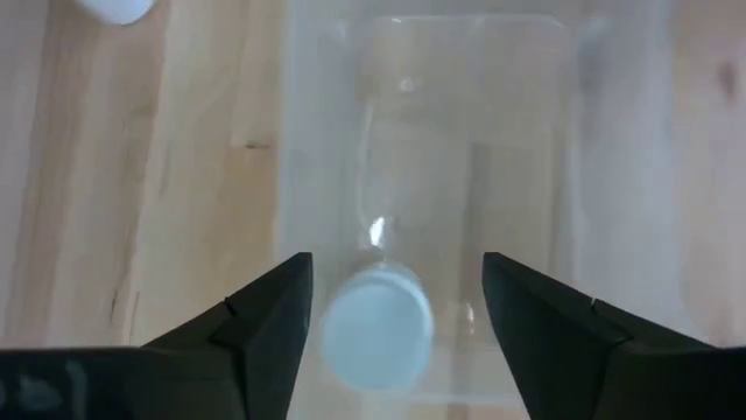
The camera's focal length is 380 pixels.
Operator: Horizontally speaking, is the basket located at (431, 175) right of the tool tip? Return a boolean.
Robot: True
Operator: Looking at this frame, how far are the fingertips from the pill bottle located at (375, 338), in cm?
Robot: 2.7 centimeters
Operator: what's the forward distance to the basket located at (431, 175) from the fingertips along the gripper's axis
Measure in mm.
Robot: 97 millimeters
